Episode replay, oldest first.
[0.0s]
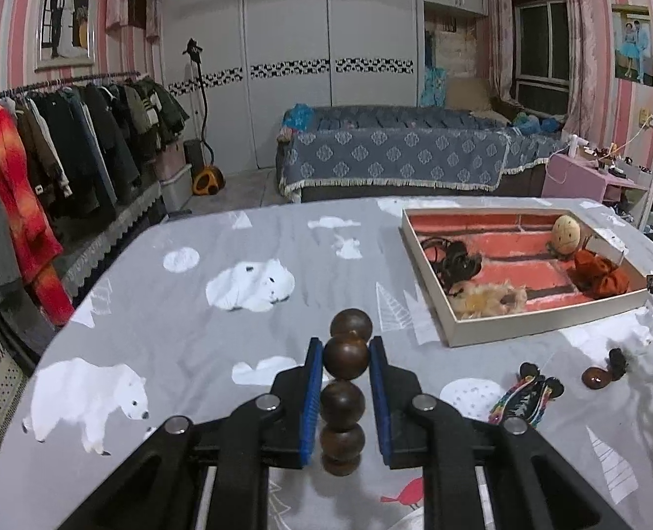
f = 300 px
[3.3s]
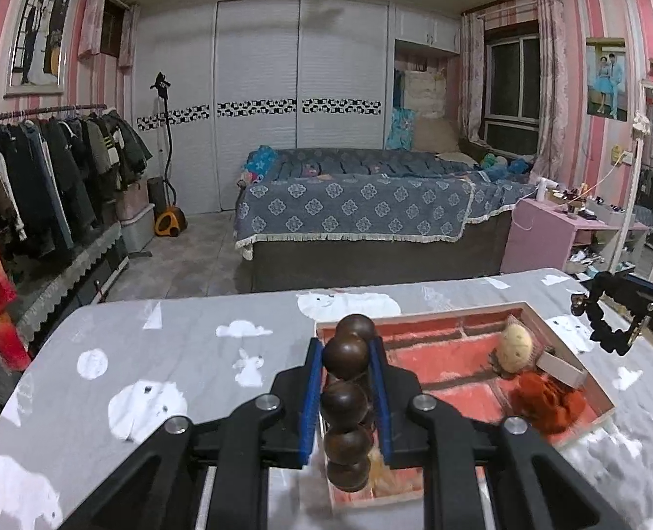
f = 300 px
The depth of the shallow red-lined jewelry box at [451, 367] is 33.8 cm.
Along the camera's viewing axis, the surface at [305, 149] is 310.1 cm out.
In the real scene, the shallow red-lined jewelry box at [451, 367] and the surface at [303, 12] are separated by 360.7 cm, point to point.
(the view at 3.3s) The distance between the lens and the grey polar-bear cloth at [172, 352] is 36.1 cm.
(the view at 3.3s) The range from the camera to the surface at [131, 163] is 188.8 cm.
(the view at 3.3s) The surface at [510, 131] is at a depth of 258.3 cm.
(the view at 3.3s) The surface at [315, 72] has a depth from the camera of 282.5 cm.
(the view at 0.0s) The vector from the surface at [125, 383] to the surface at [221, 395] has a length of 11.0 cm.
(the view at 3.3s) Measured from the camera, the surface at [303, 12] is 244.5 cm away.
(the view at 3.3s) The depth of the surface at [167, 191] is 286.3 cm.
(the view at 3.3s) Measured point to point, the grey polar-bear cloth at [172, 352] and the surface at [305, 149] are 305.9 cm apart.
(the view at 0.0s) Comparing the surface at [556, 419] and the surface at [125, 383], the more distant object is the surface at [125, 383].
